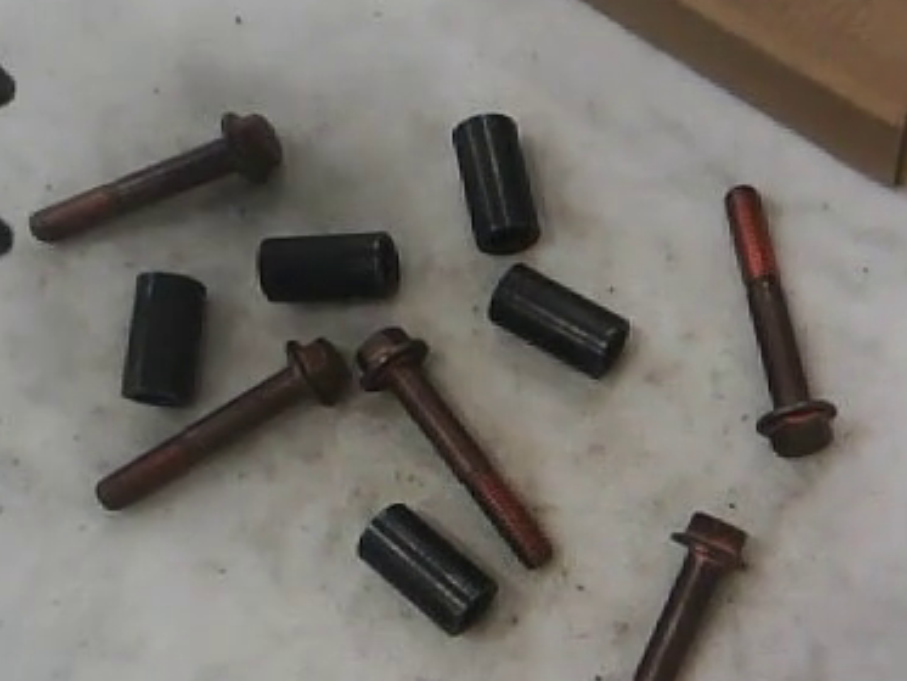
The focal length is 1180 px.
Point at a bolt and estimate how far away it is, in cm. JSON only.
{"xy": [392, 356], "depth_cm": 30.8}
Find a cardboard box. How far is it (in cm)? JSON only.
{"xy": [857, 32], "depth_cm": 32.7}
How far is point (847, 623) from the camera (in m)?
0.298
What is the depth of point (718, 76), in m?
0.325
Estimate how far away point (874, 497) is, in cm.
30.4
